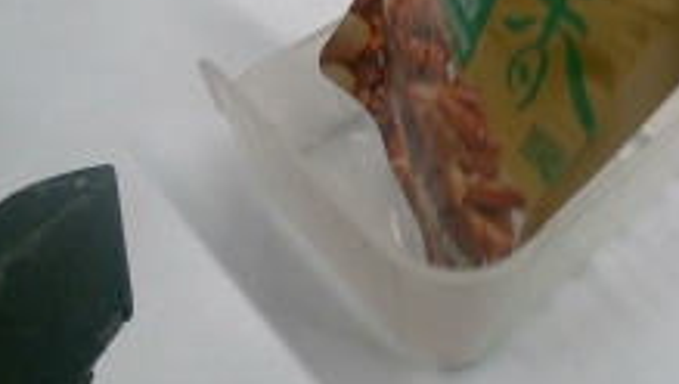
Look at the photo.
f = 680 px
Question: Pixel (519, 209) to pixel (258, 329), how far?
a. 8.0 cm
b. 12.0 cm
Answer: b. 12.0 cm

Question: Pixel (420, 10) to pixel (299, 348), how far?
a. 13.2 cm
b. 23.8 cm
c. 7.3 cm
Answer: a. 13.2 cm

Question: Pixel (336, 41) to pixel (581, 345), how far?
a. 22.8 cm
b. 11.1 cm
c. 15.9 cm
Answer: c. 15.9 cm

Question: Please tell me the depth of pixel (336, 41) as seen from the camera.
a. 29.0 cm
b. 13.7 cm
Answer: a. 29.0 cm

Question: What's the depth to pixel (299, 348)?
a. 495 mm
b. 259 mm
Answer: b. 259 mm

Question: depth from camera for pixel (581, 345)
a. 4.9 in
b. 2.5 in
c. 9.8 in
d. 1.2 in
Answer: c. 9.8 in

